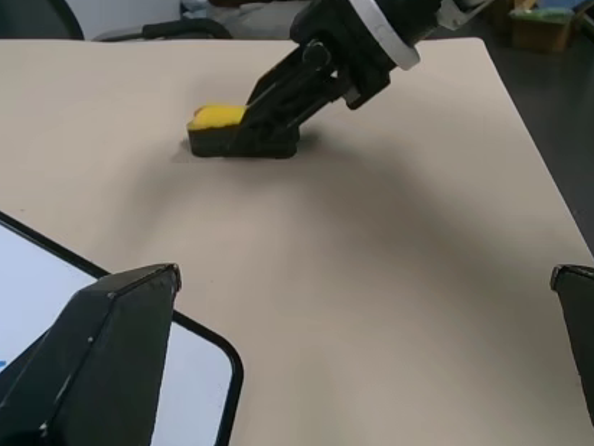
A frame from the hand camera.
The camera is separated from the spot at pixel (0, 293) by 18.1 centimeters.
Looking through the camera, the spot at pixel (263, 334) is about 23.5 centimeters away.
From where the picture was taken, the spot at pixel (286, 352) is about 22.6 centimeters away.
Relative to the camera, the spot at pixel (441, 15) is deeper than the spot at pixel (214, 419) by 10.3 centimeters.
The distance between the lens and the spot at pixel (111, 257) is 28.4 centimeters.
In camera coordinates, the spot at pixel (511, 361) has a depth of 21.4 centimeters.
The distance separating the spot at pixel (263, 334) and the spot at pixel (111, 257) is roughly 9.7 centimeters.
